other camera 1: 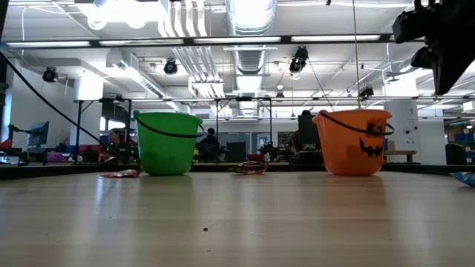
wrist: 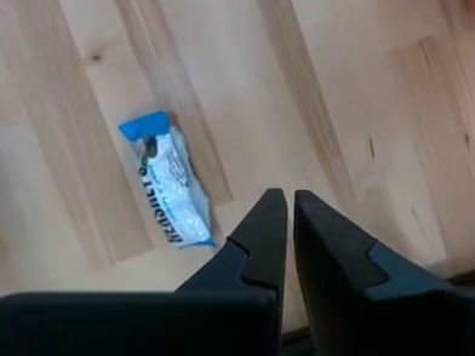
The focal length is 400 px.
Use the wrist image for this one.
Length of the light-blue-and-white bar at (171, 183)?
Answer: 82 millimetres
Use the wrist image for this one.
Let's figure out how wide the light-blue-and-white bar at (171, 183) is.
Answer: 30 millimetres
